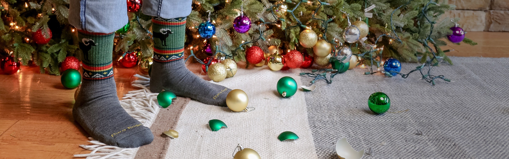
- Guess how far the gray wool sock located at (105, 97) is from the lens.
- 117.9 cm
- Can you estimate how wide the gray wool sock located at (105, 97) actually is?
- 11.9 cm
